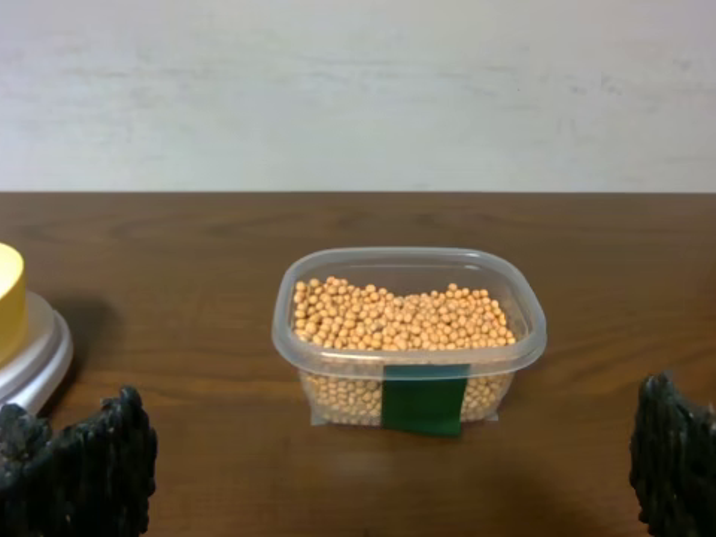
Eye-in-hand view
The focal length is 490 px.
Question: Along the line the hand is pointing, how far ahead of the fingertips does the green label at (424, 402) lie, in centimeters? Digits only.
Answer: 14

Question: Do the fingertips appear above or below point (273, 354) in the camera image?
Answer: below

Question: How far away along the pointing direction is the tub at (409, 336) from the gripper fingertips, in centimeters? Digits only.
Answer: 18

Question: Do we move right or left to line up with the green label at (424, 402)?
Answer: right

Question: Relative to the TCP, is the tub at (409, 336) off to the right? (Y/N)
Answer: Y

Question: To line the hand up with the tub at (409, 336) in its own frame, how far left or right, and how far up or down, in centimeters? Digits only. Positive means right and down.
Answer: 2, 9

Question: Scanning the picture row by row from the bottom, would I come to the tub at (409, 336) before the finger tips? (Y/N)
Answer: N

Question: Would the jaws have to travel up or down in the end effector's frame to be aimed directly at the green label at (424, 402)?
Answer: down

